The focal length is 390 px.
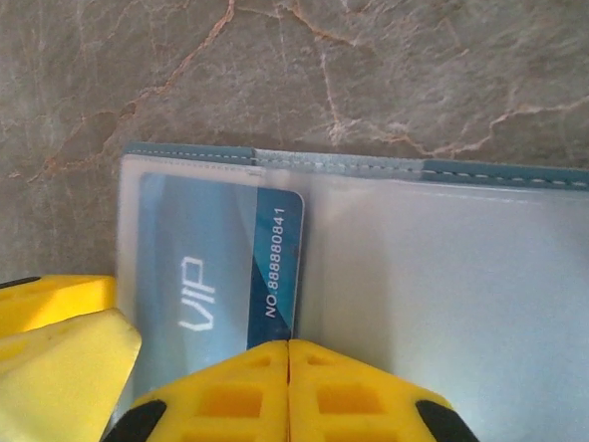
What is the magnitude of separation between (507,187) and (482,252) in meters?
0.013

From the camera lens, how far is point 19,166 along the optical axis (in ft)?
0.647

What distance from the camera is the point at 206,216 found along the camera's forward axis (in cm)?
11.7

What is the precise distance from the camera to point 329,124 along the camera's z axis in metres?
0.094

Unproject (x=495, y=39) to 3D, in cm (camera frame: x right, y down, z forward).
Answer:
(3.8, -3.4, 7.3)

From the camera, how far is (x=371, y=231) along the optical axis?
89 millimetres

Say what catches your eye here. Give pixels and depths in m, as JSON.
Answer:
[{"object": "blue card", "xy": [182, 255], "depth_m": 0.125}]

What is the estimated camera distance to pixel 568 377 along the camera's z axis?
0.069 meters

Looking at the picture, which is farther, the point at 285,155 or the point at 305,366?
the point at 285,155

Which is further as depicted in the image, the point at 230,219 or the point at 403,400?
the point at 230,219

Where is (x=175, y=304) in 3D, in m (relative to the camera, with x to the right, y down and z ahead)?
(-0.039, 0.028, 0.129)

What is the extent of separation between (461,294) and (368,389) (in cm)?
2.7

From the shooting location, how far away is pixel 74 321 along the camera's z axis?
10.6 cm

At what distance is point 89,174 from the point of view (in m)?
0.158

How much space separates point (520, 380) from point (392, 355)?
0.98 inches

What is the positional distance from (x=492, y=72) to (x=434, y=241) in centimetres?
3.5

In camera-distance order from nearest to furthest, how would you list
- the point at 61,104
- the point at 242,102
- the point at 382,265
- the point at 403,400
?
the point at 403,400
the point at 382,265
the point at 242,102
the point at 61,104

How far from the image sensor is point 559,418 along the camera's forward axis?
0.070 m
